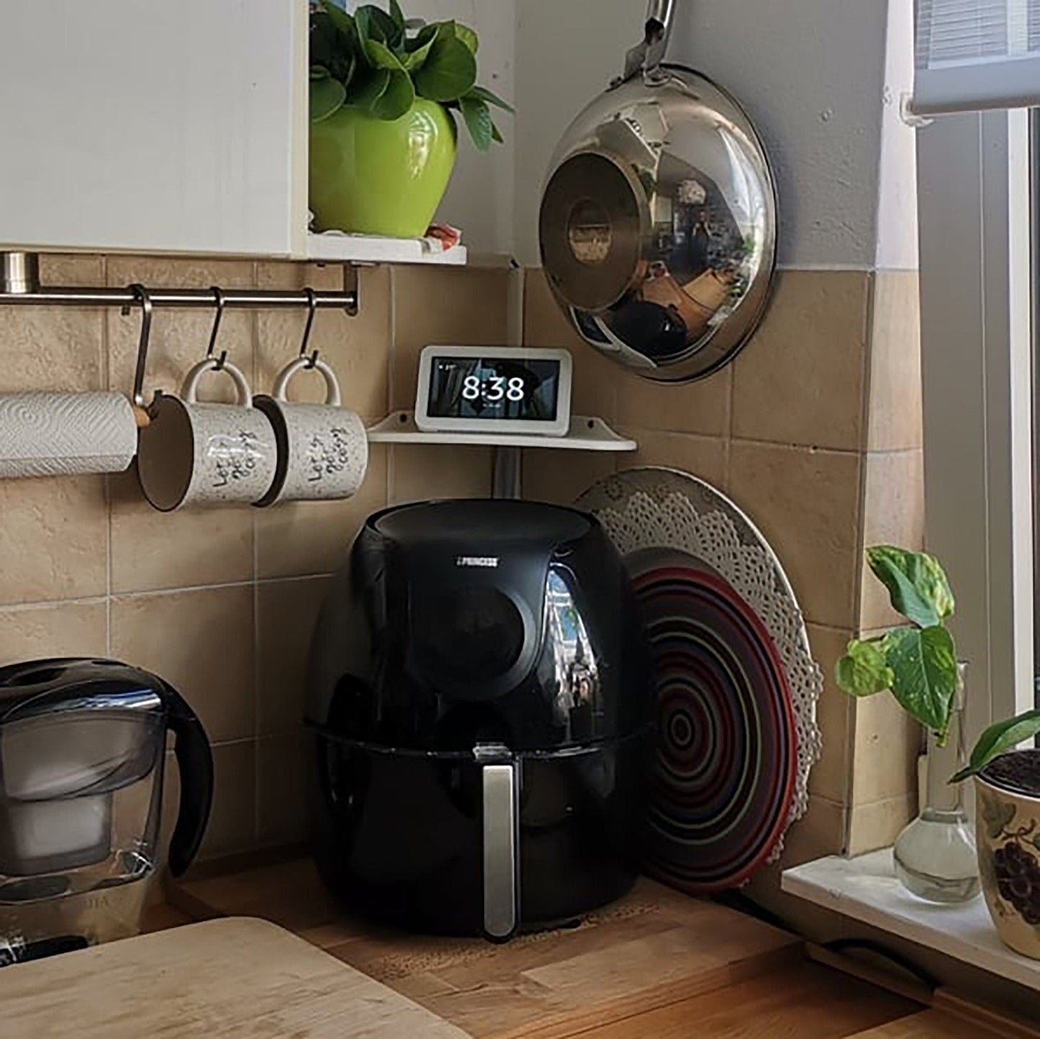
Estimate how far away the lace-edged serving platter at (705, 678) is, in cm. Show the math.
Endpoints: (665, 467), (748, 882)
Actual span ≈ 39.6 cm
Span in the image = √((748 - 665)² + (882 - 467)²) = 423 px
Focal length ≈ 1680 px
Depth = focal length · actual span / span in the image = 1680 · 39.6 / 423 = 157.3 cm
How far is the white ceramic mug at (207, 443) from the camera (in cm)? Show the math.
Endpoints: (207, 357), (207, 506)
Actual span ≈ 13.4 cm
Span in the image = 506 - 357 = 149 px
Depth = focal length · actual span / span in the image = 1680 · 13.4 / 149 = 151.1 cm
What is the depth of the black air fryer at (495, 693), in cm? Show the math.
Endpoints: (476, 499), (476, 937)
Actual span ≈ 37.1 cm
Span in the image = 937 - 499 = 438 px
Depth = focal length · actual span / span in the image = 1680 · 37.1 / 438 = 142.3 cm
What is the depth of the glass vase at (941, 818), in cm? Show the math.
Endpoints: (959, 663), (974, 898)
Actual span ≈ 19.3 cm
Span in the image = √((974 - 959)² + (898 - 663)²) = 235 px
Depth = focal length · actual span / span in the image = 1680 · 19.3 / 235 = 138.0 cm
